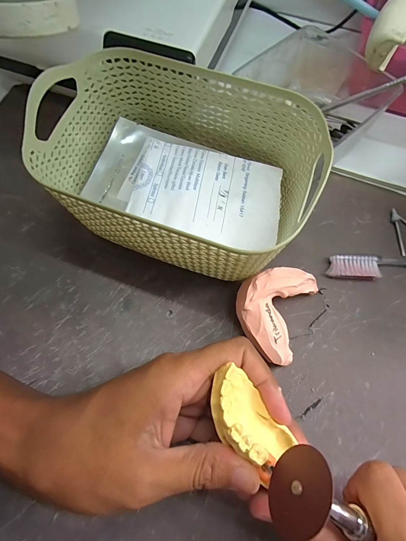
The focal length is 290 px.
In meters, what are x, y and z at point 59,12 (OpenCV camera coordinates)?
(-0.080, -0.144, 0.162)

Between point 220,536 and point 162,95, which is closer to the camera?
point 220,536

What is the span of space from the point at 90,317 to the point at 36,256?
70 millimetres

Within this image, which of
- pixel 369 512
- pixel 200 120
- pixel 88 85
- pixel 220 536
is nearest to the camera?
pixel 369 512

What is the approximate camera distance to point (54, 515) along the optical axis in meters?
0.180

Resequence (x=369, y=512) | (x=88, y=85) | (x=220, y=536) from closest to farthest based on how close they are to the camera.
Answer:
(x=369, y=512), (x=220, y=536), (x=88, y=85)

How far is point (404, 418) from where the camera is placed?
0.199m

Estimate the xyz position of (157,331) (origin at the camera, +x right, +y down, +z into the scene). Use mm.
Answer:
(-34, 45, 216)

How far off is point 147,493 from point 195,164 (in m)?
0.199

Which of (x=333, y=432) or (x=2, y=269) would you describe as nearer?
(x=333, y=432)

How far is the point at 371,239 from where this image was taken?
24.1cm

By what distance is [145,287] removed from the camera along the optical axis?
0.746 feet

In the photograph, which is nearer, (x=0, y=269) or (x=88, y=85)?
(x=88, y=85)

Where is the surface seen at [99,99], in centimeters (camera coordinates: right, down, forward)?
(-7.6, -12.5, 21.2)

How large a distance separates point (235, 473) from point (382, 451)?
4.66 inches

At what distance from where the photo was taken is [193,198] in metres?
0.202

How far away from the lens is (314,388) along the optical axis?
20.5 centimetres

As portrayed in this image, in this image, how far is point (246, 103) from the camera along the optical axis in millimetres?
198

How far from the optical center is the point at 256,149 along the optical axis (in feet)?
0.753

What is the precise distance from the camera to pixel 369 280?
0.228 m

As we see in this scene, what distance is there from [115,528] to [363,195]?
308 mm

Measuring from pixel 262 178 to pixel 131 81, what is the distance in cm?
11.8

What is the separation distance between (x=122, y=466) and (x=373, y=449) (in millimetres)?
165
